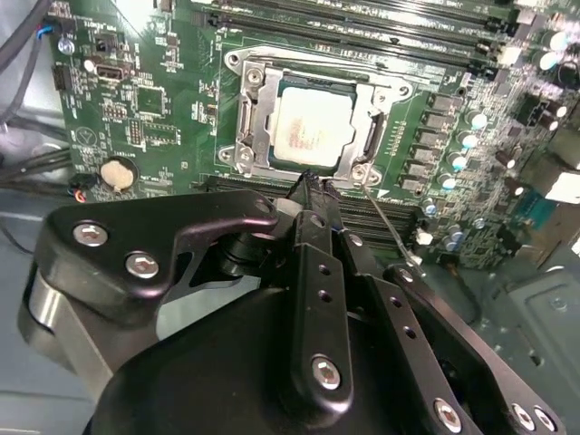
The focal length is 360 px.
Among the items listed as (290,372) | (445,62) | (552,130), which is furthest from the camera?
(552,130)

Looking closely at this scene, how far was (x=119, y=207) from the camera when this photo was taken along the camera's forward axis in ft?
0.26

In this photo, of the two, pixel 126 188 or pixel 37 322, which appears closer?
pixel 37 322

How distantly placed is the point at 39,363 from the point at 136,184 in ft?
0.38

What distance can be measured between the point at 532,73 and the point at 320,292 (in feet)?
0.62

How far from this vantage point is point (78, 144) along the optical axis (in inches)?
8.59

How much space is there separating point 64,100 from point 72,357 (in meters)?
0.19

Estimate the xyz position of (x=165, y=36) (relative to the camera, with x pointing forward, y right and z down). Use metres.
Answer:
(0.184, -0.063, -0.092)

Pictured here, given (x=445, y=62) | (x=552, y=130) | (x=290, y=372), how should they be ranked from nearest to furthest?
(x=290, y=372), (x=445, y=62), (x=552, y=130)

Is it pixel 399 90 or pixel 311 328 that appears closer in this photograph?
pixel 311 328

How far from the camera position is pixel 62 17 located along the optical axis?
0.18 m

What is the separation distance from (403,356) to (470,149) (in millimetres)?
181

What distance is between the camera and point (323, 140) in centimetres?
20.7

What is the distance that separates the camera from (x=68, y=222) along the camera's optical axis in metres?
0.07

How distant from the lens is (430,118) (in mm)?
200

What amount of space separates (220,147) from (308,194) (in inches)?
3.79

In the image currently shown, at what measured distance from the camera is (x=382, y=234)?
0.25 m

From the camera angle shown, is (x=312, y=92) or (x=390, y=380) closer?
(x=390, y=380)

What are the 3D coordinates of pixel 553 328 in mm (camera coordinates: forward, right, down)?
(190, 142, 60)

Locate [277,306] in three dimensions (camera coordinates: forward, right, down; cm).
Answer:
(8.2, -0.2, 2.1)

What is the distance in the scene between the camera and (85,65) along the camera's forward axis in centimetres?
18.2

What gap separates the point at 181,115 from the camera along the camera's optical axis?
20.7 centimetres

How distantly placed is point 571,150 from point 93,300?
23.8 cm
